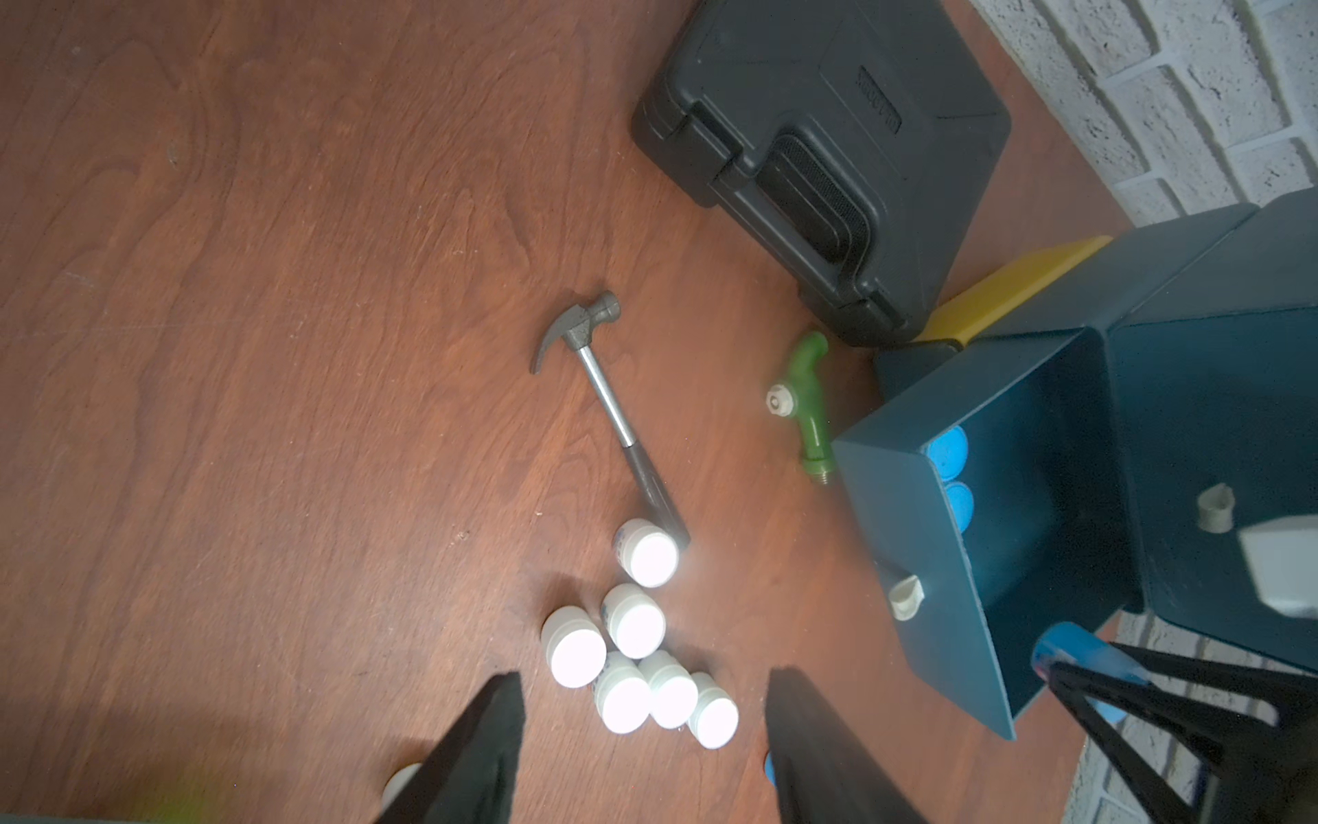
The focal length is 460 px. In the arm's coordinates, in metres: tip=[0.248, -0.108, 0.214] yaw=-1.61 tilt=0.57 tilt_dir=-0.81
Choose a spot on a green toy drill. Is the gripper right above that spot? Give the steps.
Green toy drill: at (808, 407)
Going straight down, the gripper lands at: (512, 488)
Gap right in the image ≈ 0.209 m
Gap up in the image ≈ 0.043 m
Image right, in the arm's axes = (cos(yaw), sin(yaw)) = (cos(-1.61), sin(-1.61)) = (-0.039, -0.999)
Image up, in the arm's axes = (-sin(yaw), cos(yaw)) = (0.999, -0.039)
Move = gap right × image right + gap up × image up = 0.209 × (-0.039, -0.999) + 0.043 × (0.999, -0.039) = (0.035, -0.210) m
Target = tip + move = (0.248, -0.108) + (0.035, -0.210) = (0.283, -0.318) m
Length of the move = √(0.035² + (-0.210)²) = 0.213 m
Lined up (within 0.02 m)? 0.213 ≥ 0.02, so no
